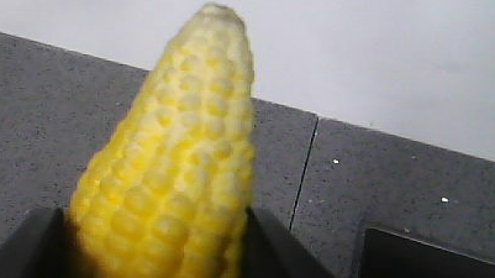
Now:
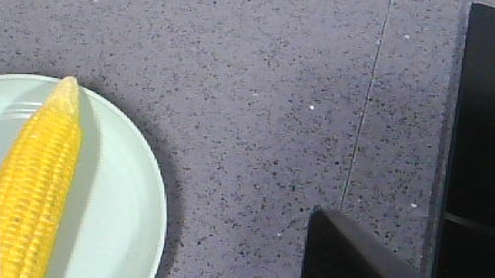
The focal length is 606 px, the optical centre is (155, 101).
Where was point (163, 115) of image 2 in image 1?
out of view
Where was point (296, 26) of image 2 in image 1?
hidden
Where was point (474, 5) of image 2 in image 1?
[369, 231]
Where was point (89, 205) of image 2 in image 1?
out of view
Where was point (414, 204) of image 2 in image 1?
out of view
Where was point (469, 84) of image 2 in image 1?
out of view
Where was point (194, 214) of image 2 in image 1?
out of view
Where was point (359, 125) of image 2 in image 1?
out of view
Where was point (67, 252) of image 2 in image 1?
out of view
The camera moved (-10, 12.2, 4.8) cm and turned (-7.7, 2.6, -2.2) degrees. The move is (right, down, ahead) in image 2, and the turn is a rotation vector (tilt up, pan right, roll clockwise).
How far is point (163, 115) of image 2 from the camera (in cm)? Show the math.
Match in image 1: out of view, so can't triangulate
Depth by eye ≈ 43.1 cm
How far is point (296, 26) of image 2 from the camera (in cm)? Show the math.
Match in image 1: hidden, so can't triangulate
Depth by eye ≈ 47.7 cm
